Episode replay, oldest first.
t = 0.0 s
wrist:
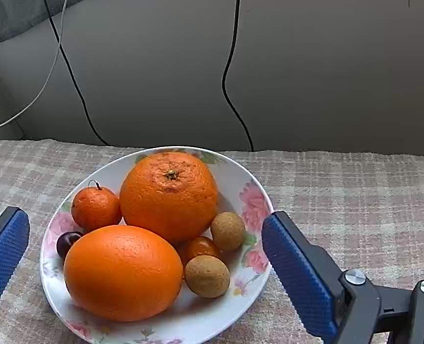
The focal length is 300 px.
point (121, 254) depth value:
6 in
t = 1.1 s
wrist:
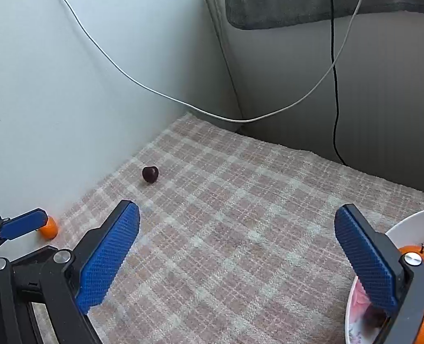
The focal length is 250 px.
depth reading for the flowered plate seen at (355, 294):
6 in
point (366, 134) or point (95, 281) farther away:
point (366, 134)
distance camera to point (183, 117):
18 in
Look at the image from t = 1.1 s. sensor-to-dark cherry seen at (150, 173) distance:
14 in
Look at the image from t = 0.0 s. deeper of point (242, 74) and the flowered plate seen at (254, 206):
point (242, 74)
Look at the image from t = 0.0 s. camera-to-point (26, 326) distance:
8 in
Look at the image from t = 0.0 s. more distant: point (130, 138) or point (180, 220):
point (130, 138)
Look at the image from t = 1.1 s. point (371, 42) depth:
10 in
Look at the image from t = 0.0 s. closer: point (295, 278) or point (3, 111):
point (295, 278)
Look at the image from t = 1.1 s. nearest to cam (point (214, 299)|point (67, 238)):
point (214, 299)
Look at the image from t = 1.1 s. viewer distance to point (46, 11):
9 in
